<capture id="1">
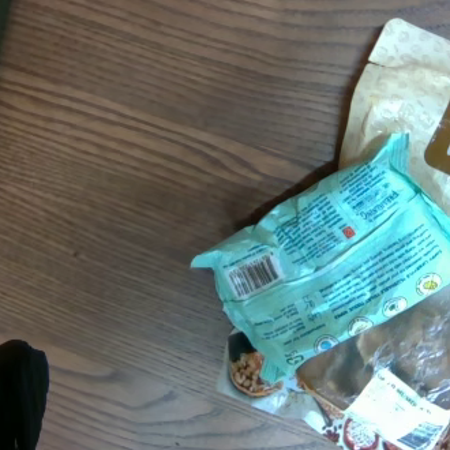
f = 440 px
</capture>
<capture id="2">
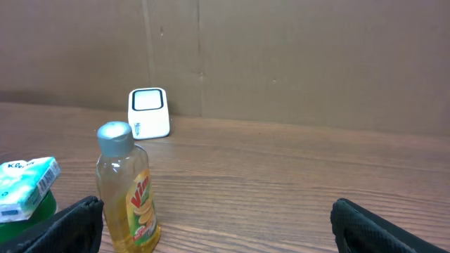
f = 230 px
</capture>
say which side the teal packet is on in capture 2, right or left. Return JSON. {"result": "left"}
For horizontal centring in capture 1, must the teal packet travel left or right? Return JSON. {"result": "left"}
